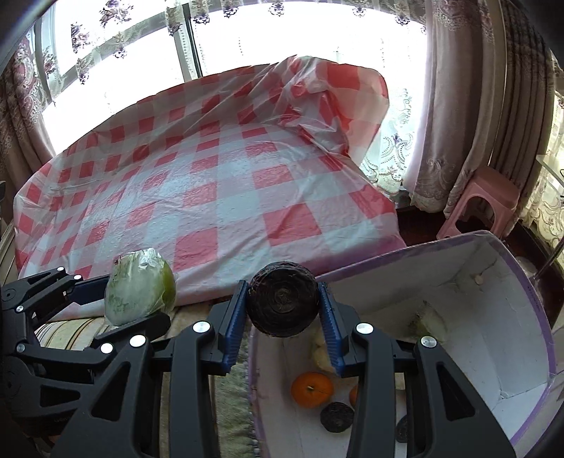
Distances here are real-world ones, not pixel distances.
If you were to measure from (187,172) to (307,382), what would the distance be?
1.279 ft

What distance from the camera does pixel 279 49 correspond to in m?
0.541

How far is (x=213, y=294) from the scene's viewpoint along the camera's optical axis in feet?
0.646

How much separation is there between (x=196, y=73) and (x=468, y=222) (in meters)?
1.614

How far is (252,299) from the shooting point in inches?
4.13

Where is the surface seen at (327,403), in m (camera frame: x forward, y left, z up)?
(0.190, -0.050, -0.196)

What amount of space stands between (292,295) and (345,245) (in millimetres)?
124

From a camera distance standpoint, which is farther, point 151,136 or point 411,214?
point 411,214

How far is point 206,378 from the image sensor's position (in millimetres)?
60

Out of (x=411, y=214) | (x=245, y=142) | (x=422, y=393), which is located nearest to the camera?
(x=422, y=393)

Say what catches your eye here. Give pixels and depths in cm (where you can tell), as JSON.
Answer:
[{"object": "wide window", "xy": [282, 38]}, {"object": "pink plastic stool", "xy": [491, 183]}, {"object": "bench", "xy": [225, 197], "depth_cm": 29.7}]

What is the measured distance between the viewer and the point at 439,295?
259 mm

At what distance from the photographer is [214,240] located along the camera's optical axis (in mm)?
241

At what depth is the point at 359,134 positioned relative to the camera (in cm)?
34.9

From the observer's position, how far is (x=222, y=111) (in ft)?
1.744

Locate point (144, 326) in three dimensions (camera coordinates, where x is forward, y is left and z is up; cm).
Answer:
(9.7, 8.0, -5.4)

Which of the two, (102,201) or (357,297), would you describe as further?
(102,201)

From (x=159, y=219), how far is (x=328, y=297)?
282mm
